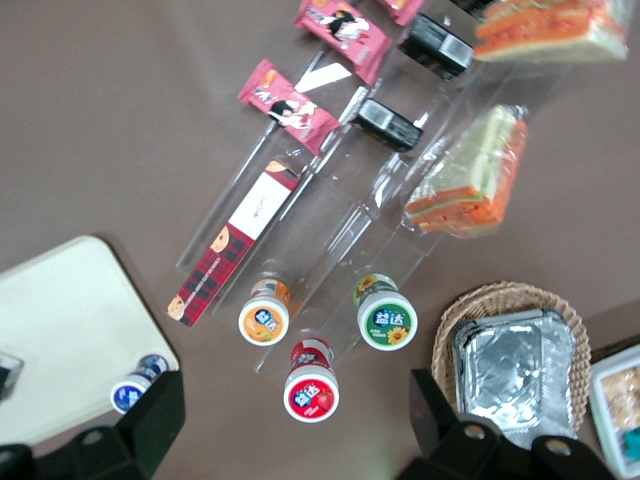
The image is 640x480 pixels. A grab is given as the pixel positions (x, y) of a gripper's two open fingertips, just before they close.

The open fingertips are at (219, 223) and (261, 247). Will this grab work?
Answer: Yes

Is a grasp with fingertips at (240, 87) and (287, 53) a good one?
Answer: No

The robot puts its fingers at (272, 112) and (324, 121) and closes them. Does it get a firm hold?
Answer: No

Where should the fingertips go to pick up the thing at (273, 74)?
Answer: [[275, 132], [307, 89]]

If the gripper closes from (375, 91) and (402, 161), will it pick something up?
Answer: No

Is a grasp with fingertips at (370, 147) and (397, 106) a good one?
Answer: Yes

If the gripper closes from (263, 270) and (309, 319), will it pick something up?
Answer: No

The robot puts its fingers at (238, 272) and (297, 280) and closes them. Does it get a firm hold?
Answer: No

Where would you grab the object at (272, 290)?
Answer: [[235, 302], [297, 321]]

